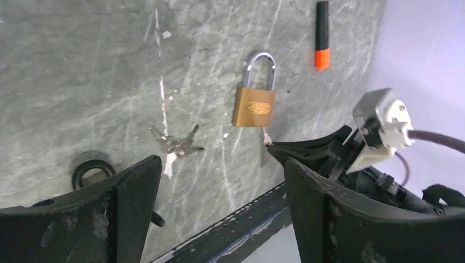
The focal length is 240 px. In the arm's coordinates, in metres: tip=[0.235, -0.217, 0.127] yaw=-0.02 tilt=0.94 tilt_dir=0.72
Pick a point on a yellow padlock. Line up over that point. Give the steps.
Yellow padlock: at (254, 98)
Spot straight below the gripper: (140, 123)
Error right in the image ~ 0.143 m
Error up in the image ~ 0.011 m
Image right, in the arm's axes = (cos(yaw), sin(yaw)) = (cos(-0.02), sin(-0.02)) = (1.000, -0.020)
Image up, in the arm's axes = (-sin(yaw), cos(yaw)) = (0.020, 1.000)
Move = error right * image right + error up * image up = 0.143 * (1.000, -0.020) + 0.011 * (0.020, 1.000) = (0.143, 0.008) m
Target = tip + move = (0.235, -0.217) + (0.143, 0.008) = (0.378, -0.209) m
Length of the move = sqrt(0.143**2 + 0.008**2) = 0.143 m
Lined up already (within 0.02 m)? 0.143 >= 0.02, so no
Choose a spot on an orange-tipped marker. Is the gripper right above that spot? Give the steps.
Orange-tipped marker: at (322, 43)
Spot straight below the gripper: (140, 123)
Error right in the image ~ 0.308 m
Error up in the image ~ 0.085 m
Image right, in the arm's axes = (cos(yaw), sin(yaw)) = (cos(-0.02), sin(-0.02)) = (1.000, -0.020)
Image up, in the arm's axes = (-sin(yaw), cos(yaw)) = (0.020, 1.000)
Move = error right * image right + error up * image up = 0.308 * (1.000, -0.020) + 0.085 * (0.020, 1.000) = (0.310, 0.079) m
Target = tip + move = (0.235, -0.217) + (0.310, 0.079) = (0.545, -0.138) m
Length of the move = sqrt(0.310**2 + 0.079**2) = 0.320 m
Lined up (within 0.02 m)? 0.320 >= 0.02, so no
